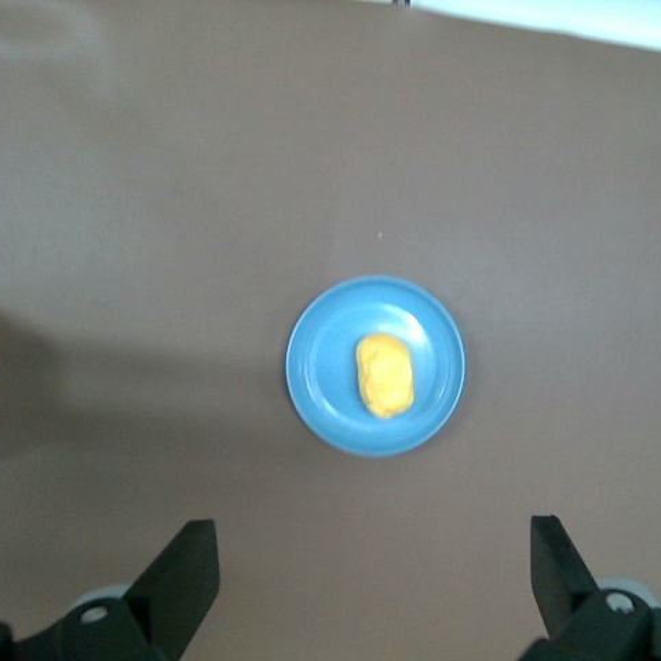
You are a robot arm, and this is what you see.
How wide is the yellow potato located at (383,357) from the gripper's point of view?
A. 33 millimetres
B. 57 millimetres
B
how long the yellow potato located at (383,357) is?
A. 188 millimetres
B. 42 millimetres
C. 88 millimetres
C
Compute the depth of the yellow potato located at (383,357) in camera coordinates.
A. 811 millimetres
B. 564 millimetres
B
